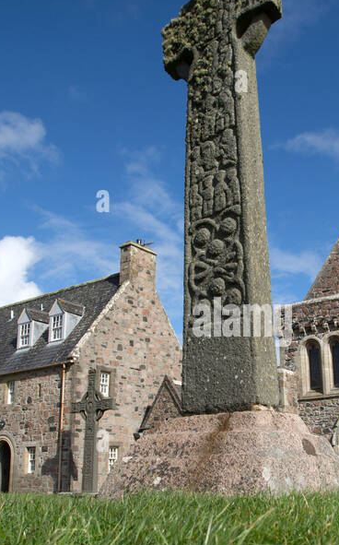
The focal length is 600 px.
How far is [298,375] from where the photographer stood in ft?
74.4

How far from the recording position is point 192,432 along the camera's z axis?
19.0ft

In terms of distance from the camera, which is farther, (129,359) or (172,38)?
(129,359)

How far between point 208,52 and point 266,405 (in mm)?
4193

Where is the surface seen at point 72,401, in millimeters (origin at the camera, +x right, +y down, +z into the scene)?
(-3669, 4972, 23137)

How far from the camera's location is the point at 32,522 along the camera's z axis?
11.3 ft

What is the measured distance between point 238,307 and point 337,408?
16.4m

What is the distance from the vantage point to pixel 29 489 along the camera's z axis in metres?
23.3

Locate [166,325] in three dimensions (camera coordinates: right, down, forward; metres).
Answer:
(-0.11, 2.52, 27.85)

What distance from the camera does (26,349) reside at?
90.2 feet

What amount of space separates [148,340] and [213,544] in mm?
24338

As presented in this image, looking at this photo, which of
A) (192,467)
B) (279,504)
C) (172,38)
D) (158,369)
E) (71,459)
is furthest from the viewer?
(158,369)

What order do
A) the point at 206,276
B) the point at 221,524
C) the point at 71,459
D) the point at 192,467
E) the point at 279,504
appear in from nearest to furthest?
the point at 221,524 < the point at 279,504 < the point at 192,467 < the point at 206,276 < the point at 71,459

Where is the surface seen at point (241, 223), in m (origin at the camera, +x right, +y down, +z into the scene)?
(0.77, -0.49, 6.47)

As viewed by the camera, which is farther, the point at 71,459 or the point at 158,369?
the point at 158,369

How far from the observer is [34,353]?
2670cm

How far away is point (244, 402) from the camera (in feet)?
18.8

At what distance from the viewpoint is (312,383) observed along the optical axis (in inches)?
877

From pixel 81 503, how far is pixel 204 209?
11.6 feet

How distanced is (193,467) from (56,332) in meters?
22.0

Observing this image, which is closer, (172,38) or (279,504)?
(279,504)

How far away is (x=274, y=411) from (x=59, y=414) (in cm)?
1874

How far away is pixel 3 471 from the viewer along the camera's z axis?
2592 centimetres
